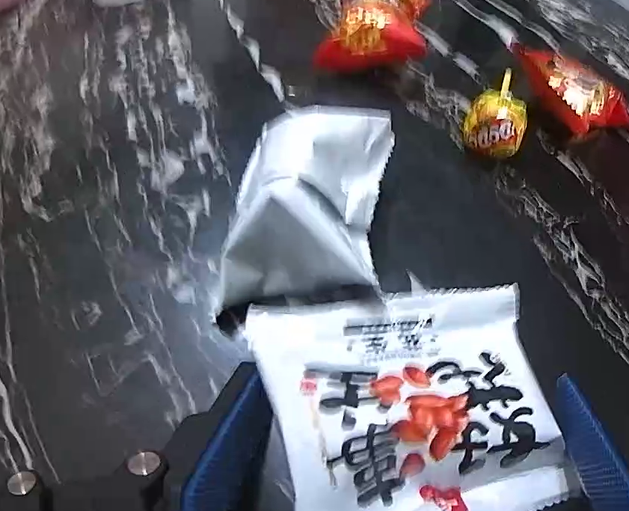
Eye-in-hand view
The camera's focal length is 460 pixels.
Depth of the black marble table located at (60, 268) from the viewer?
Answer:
about 6 inches
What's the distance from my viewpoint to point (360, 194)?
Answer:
about 5 inches
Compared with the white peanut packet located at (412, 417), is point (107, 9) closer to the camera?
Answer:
no
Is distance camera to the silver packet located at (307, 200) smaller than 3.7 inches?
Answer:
no
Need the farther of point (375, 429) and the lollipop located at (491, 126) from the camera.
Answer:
the lollipop located at (491, 126)
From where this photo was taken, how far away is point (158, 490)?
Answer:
about 3 inches
